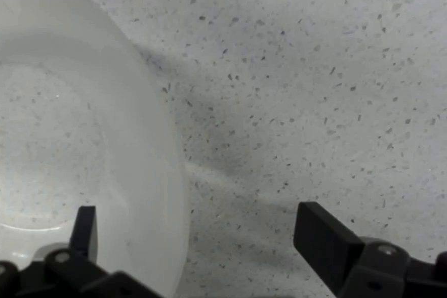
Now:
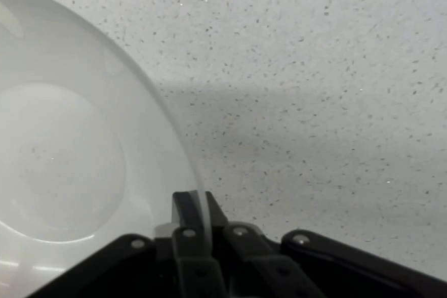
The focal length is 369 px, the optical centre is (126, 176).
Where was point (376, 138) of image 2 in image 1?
[74, 165]
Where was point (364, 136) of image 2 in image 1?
[60, 159]
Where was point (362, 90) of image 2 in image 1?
[57, 97]
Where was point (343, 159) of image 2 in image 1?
[37, 184]
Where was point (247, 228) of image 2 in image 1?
on the gripper
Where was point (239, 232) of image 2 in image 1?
on the gripper
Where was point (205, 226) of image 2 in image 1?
on the gripper
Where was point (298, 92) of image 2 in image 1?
out of view
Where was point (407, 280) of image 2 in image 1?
on the gripper
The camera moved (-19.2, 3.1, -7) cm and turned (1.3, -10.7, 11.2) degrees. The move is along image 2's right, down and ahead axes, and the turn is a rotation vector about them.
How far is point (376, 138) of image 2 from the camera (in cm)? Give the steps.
Same point in image 1: (74, 165)
Lens distortion: small
With the camera's turn undone = (74, 165) rotated by (-1.3, 10.7, -11.2) degrees = (143, 177)
Shift in x = 143 - 376 = -233 px
Pixels from centre = 143 - 126 = 17 px
Depth = (focal length * move right - pixels from centre * move ahead) / shift = (369 * (-19.2) - 17 * (-7)) / (-233) = (-7084.8 - (-119)) / (-233) = -6965.8 / (-233) = 29.9 cm
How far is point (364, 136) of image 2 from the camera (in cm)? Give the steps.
Same point in image 1: (60, 159)
Lens distortion: small
With the camera's turn undone = (60, 159) rotated by (-1.3, 10.7, -11.2) degrees = (128, 174)
Shift in x = 128 - 364 = -236 px
Pixels from centre = 128 - 126 = 2 px
Depth = (focal length * move right - pixels from centre * move ahead) / shift = (369 * (-19.2) - 2 * (-7)) / (-236) = (-7084.8 - (-14)) / (-236) = -7070.8 / (-236) = 30.0 cm
